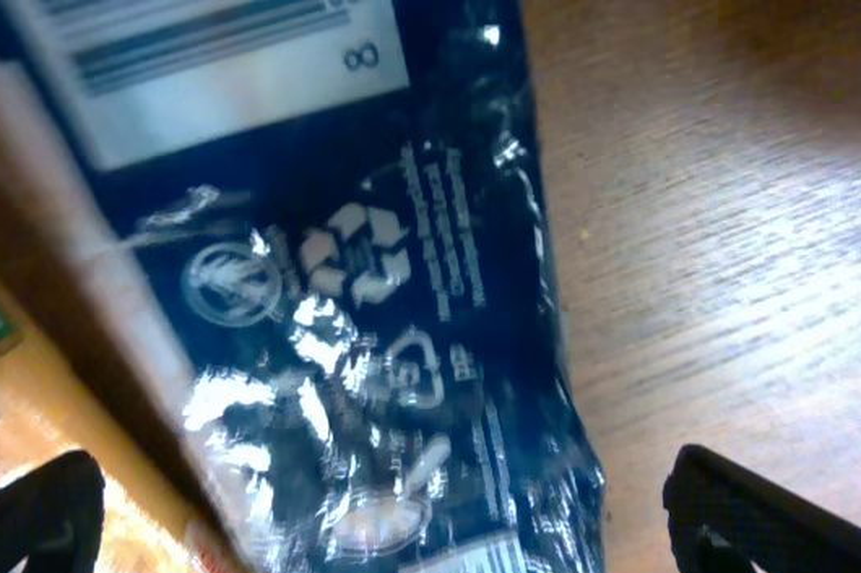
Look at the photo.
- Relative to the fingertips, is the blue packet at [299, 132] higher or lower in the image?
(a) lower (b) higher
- b
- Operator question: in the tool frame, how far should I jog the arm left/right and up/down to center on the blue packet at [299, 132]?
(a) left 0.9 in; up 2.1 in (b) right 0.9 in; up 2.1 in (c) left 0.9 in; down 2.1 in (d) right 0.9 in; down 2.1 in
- a
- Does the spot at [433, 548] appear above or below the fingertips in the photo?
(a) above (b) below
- b
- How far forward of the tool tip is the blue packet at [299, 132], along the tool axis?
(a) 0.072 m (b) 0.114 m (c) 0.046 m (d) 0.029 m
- c
